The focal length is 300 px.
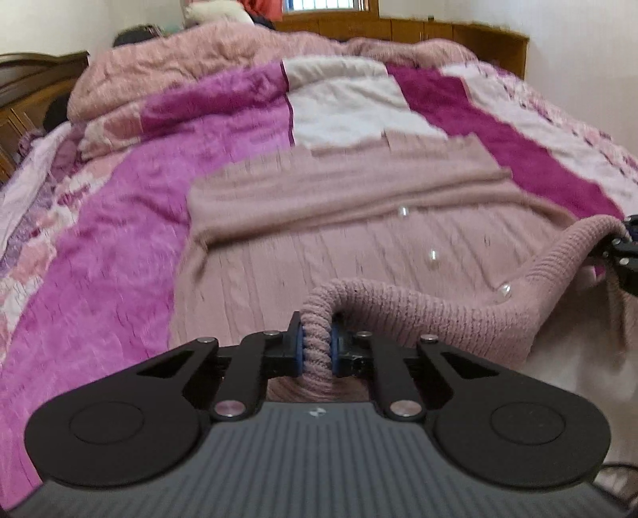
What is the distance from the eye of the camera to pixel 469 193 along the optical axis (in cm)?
32.4

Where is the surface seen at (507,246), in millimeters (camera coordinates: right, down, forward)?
(189, -3, 258)

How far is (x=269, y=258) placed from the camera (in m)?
0.28

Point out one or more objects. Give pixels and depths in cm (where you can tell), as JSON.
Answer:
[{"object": "dusty-pink cable-knit cardigan", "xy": [327, 254]}, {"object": "patchwork quilt", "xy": [131, 223], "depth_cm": 36.3}]

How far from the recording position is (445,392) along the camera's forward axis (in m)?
0.07

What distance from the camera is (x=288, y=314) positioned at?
0.23 m

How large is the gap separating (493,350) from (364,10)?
3031 millimetres

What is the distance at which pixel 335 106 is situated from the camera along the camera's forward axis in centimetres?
62.6

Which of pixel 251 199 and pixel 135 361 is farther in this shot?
pixel 251 199

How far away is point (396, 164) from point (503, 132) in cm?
30.8

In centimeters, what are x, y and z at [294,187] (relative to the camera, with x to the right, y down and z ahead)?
(-3.0, -7.5, 35.5)

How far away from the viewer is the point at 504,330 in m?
0.13

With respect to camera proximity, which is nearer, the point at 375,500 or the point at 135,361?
the point at 375,500

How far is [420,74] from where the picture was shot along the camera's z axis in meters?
0.67

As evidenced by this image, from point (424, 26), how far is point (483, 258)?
2.51 metres

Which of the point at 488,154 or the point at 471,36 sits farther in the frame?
the point at 471,36

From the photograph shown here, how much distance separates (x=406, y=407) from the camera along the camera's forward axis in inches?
2.34

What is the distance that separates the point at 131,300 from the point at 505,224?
15.60 inches
